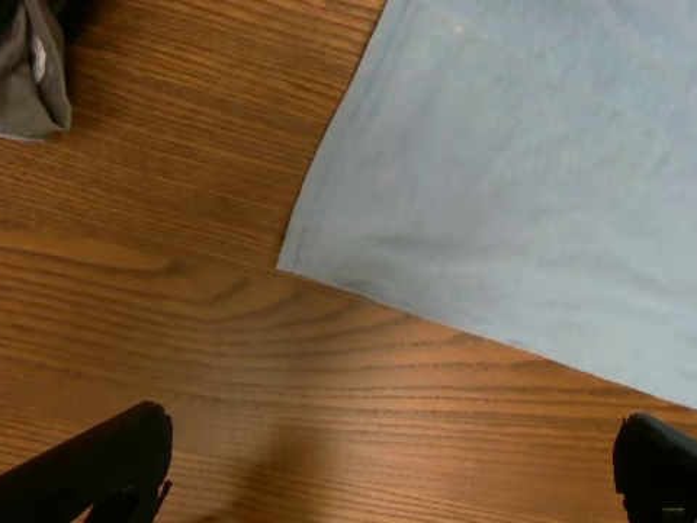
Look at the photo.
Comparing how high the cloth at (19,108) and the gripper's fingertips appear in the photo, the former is higher.
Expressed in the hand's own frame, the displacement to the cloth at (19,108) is 14.2 centimetres left, 4.7 centimetres up and 11.4 centimetres forward.
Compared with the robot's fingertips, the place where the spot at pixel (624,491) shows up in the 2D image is lower.
